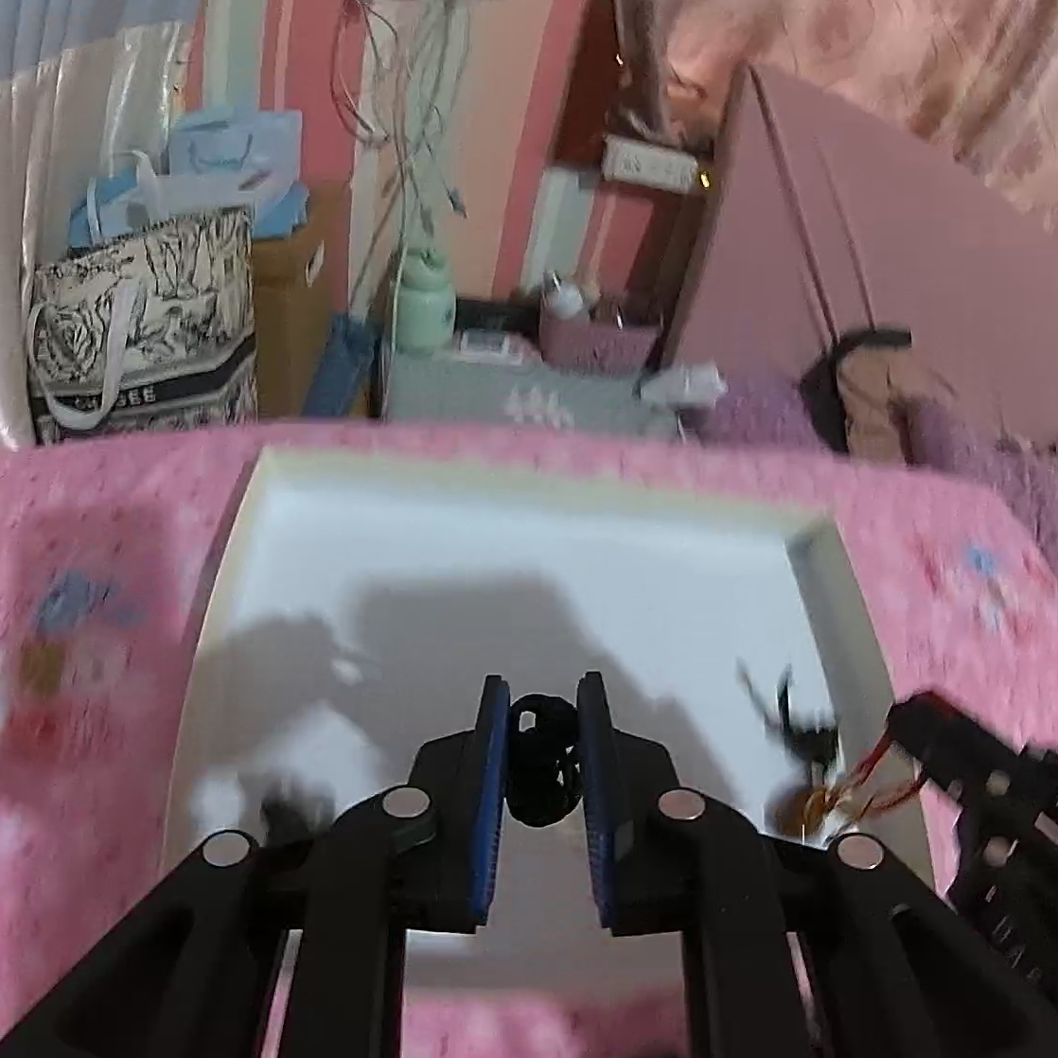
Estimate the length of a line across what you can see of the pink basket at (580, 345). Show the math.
Physical span ≈ 18.3 cm
Edge pixels: (539, 337), (651, 353)
Span in pixels = sqrt((651 - 539)^2 + (353 - 337)^2) = 113 px
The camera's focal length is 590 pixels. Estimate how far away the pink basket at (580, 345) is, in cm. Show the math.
Depth = focal length * physical span / span in pixels = 590 * 18.3 / 113 = 95.5 cm
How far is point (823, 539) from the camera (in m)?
0.327
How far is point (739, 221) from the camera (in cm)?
72.6
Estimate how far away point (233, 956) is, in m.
0.047
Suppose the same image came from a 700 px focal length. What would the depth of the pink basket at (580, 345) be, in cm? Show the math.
Depth = focal length * physical span / span in pixels = 700 * 18.3 / 113 = 113.4 cm
